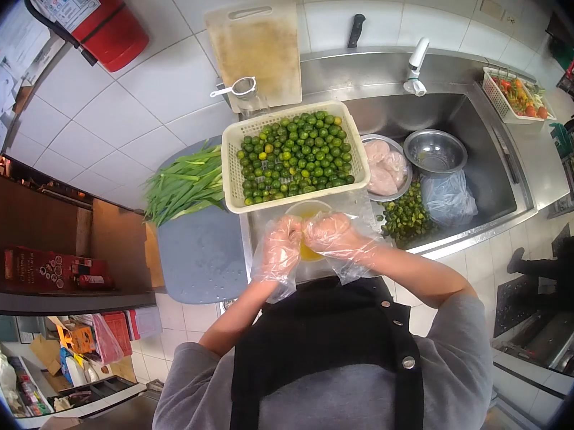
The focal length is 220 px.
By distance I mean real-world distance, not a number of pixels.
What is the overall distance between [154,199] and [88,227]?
1.928 metres

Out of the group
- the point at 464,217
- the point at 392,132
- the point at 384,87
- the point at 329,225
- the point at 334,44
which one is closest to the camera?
the point at 329,225

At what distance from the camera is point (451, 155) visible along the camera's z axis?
2.559 feet

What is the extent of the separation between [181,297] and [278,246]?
0.560 metres

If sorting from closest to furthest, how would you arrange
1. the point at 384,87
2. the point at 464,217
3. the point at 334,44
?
the point at 334,44
the point at 384,87
the point at 464,217

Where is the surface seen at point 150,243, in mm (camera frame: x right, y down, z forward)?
(-1072, 228, 1487)

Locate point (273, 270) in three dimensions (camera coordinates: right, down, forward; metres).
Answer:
(-0.023, 0.095, 0.368)

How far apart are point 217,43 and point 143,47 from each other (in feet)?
0.672

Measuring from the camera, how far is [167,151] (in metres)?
1.010

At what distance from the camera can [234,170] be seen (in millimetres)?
577

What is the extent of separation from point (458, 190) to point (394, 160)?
36.4cm

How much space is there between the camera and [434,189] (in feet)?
2.665

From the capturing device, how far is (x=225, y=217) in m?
0.751

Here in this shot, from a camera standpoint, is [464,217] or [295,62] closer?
[295,62]

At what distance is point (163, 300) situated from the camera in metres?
1.496

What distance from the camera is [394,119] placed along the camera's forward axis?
0.861 metres

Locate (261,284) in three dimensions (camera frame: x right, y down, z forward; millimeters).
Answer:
(-44, 122, 369)

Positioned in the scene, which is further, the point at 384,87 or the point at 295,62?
the point at 384,87

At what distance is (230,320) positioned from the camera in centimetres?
35.1

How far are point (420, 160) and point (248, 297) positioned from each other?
0.957m

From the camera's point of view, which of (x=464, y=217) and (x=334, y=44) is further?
(x=464, y=217)

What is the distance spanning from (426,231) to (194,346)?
93.2cm

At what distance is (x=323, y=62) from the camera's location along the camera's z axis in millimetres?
662
